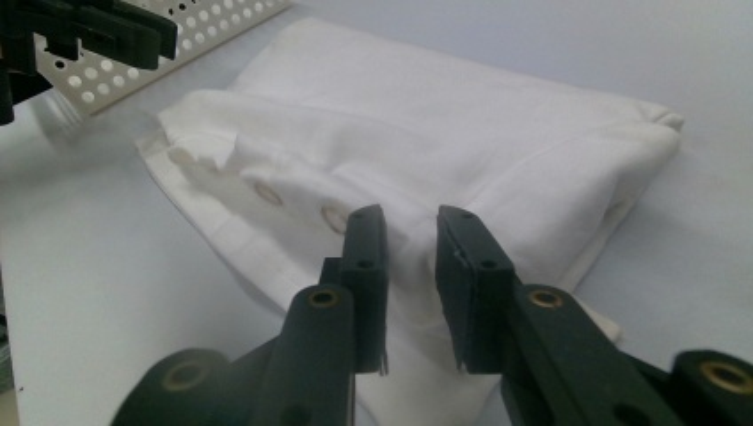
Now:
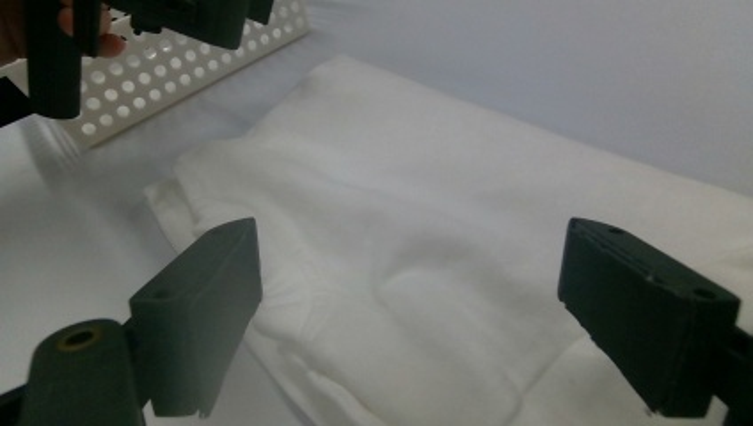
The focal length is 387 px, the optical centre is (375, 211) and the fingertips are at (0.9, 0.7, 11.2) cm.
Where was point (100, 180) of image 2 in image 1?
[100, 138]
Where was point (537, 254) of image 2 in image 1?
[448, 144]
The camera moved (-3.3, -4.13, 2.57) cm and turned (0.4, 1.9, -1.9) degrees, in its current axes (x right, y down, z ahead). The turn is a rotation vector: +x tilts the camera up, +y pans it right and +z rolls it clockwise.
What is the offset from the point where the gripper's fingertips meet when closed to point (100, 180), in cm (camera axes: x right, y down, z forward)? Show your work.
Match in image 1: (100, 138)
Lens distortion: small
With the camera's turn undone = (100, 138) rotated by (-0.4, -1.9, 1.9) degrees = (83, 130)
Disparity in y = 130 − 180 = -50 px
Pixels from centre = 130 − 211 = -81 px
Depth = (focal length × move down − pixels from centre × move ahead) / disparity = (387 × (-4.13) − (-81) × 2.57) / (-50) = (-1598.31 − (-208.17)) / (-50) = -1390.14 / (-50) = 27.8 cm
Right of the camera ≈ -20.0 cm
Down from the camera ≈ -2.3 cm
From the fingertips = (right, down, depth) − fingertips = (-20.0, -2.3, 27.8) − (0.9, 0.7, 11.2) = (-20.9, -3.0, 16.6) cm
Would closing now pinch that exact spot? no
